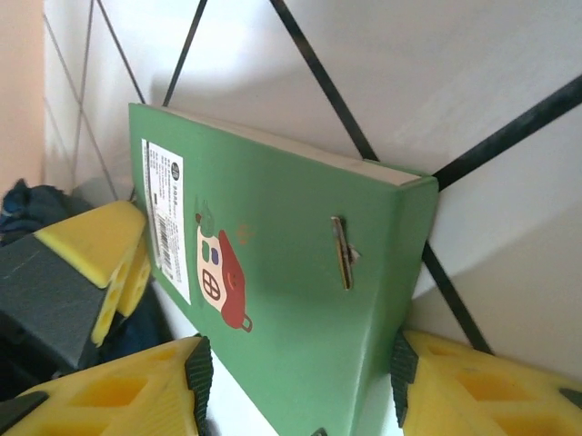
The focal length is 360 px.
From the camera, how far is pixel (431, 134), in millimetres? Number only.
79
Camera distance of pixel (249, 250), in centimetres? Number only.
11
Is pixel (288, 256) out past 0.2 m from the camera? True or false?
False.
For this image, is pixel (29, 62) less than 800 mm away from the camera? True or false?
True.
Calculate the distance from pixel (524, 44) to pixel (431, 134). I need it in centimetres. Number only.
2
